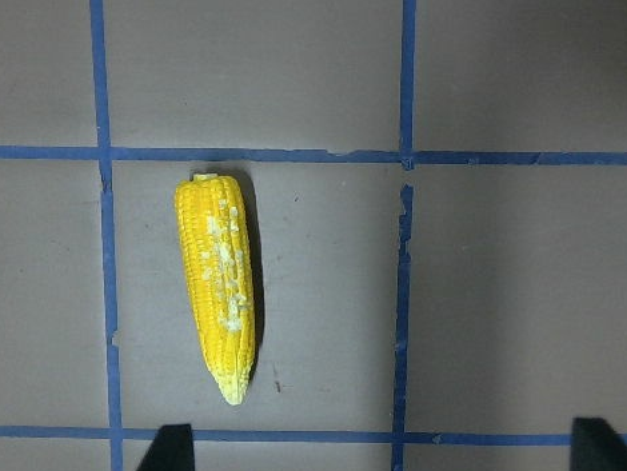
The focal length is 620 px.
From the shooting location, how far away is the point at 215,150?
0.489 meters

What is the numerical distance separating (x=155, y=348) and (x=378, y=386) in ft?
0.620

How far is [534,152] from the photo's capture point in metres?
0.479

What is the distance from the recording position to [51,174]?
497 millimetres

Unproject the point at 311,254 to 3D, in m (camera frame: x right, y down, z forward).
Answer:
(-0.002, 0.015, 0.503)

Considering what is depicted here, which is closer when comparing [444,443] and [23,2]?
[23,2]

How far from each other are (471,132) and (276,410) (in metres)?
0.281

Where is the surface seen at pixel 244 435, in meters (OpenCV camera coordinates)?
(-0.058, 0.171, 0.536)

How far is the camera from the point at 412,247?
0.498 meters

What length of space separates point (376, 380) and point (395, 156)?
0.188 m

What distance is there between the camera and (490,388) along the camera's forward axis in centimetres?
51.9

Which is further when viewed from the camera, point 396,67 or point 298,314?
point 298,314

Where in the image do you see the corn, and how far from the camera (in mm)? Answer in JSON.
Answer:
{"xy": [216, 287], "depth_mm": 477}

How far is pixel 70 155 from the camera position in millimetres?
494

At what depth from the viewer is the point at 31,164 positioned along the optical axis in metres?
0.496

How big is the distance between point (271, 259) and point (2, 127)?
23.7cm

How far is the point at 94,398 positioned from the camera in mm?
534
